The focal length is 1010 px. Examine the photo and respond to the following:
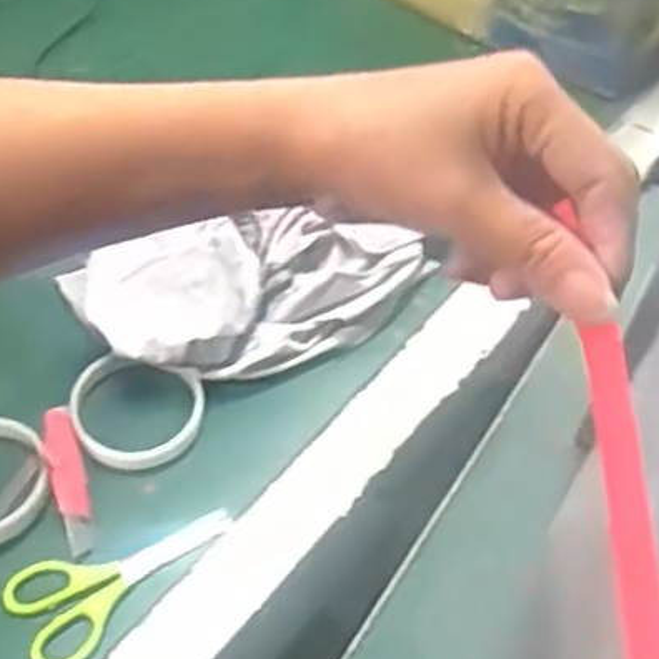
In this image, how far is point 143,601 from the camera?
0.574 meters

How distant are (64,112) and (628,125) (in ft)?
2.090

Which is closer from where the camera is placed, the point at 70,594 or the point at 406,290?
the point at 70,594

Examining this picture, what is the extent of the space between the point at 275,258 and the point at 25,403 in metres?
0.199

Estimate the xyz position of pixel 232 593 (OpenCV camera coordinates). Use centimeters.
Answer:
(-5.5, 14.9, 57.3)

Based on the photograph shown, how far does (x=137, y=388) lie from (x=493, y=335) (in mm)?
244

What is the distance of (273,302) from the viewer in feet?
2.202

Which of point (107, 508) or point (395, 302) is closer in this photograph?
point (107, 508)

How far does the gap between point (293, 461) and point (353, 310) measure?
0.391 ft

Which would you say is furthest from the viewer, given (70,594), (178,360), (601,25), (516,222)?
(601,25)

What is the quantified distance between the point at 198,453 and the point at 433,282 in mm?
212

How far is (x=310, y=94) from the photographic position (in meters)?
0.289

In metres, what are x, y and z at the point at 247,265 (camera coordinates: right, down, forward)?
(-0.054, -0.042, 0.660)

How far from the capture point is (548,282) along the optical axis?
283 millimetres

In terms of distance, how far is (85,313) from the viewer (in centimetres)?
65.9

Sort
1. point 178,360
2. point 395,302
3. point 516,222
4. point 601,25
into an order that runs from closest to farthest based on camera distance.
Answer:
point 516,222 → point 178,360 → point 395,302 → point 601,25

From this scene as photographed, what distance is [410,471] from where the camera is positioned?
0.631 meters

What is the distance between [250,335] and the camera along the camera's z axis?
0.660 meters

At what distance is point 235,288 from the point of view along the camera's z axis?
2.124 feet

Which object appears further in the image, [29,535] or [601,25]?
[601,25]

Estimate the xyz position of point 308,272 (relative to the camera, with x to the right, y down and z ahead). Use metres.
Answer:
(-0.014, -0.039, 0.683)

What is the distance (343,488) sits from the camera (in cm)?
61.5

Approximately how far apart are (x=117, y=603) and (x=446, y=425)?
231mm
